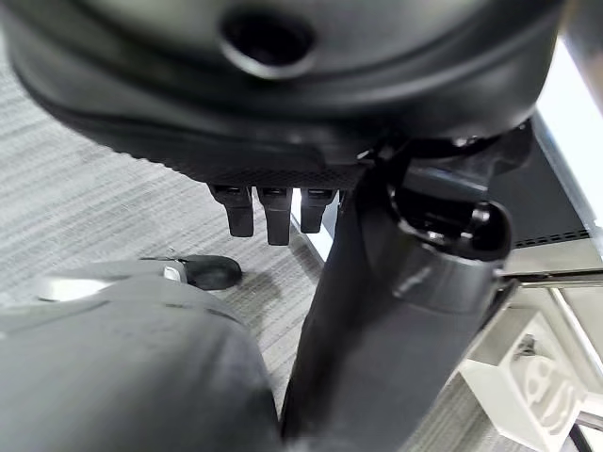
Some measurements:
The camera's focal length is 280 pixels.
Quick sanity check: the surface at (158,378) more than 9.6 inches out from the camera?
Answer:
No
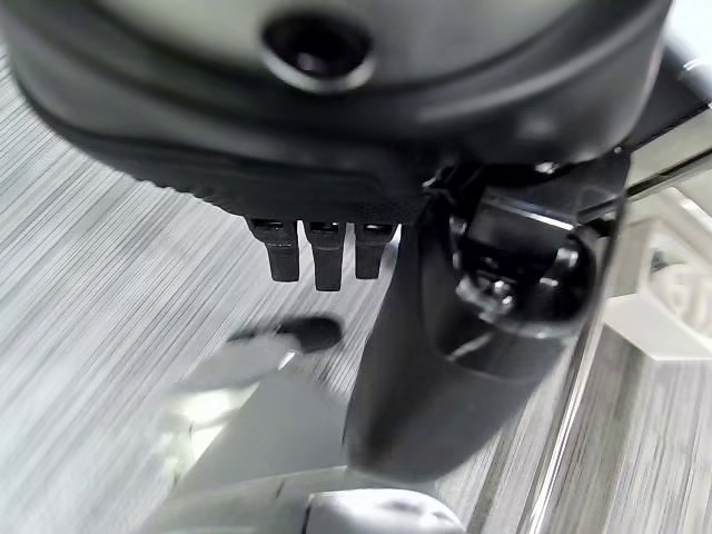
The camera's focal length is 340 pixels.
Quick sanity check: the surface at (181,319) more than 45 inches out from the camera?
Answer:
No
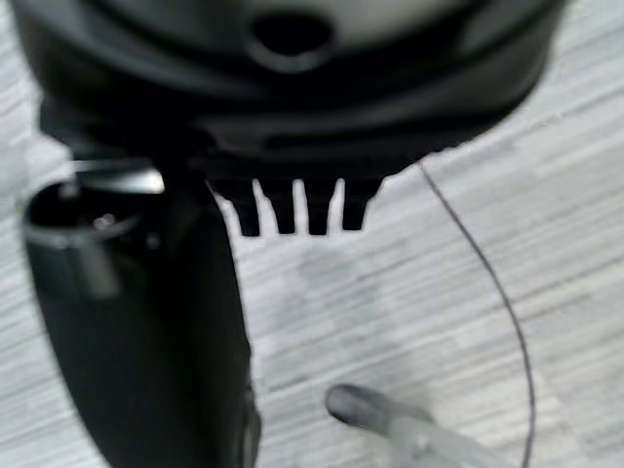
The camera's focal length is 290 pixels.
Quick sanity check: the surface at (207,292) more than 2 inches out from the camera?
Answer:
Yes
